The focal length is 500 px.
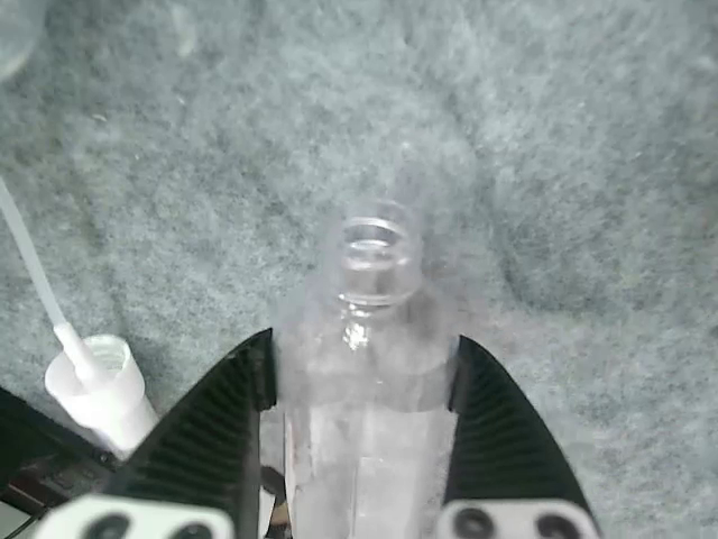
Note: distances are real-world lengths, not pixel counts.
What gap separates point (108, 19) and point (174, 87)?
1.7 cm

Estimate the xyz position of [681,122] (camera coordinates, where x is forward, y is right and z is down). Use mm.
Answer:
(108, 66, -31)

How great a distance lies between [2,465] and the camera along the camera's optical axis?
197mm

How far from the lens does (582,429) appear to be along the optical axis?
0.17m

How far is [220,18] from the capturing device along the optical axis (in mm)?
102

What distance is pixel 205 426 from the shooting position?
0.10m

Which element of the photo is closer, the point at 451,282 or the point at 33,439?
the point at 451,282

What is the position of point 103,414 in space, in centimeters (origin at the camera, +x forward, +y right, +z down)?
(15.3, -8.0, 4.4)

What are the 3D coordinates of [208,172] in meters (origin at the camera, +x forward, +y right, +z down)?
(0.122, -0.039, -0.024)

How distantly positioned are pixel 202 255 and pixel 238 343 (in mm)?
32

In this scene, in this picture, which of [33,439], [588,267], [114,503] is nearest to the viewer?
[114,503]

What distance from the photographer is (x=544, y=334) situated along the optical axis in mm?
144

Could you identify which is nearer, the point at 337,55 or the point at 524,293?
the point at 337,55

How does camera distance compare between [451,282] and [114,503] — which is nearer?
[114,503]

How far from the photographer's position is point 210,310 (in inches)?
5.79

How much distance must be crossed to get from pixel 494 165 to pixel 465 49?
26 mm

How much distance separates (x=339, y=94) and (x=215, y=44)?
2.7 centimetres

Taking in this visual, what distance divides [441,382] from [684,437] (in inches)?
3.84

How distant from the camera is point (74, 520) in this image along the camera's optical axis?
71mm

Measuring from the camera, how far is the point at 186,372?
0.535 feet

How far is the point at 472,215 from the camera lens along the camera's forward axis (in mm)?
124

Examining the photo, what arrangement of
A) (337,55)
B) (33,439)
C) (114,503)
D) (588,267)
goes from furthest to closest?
(33,439) > (588,267) > (337,55) > (114,503)
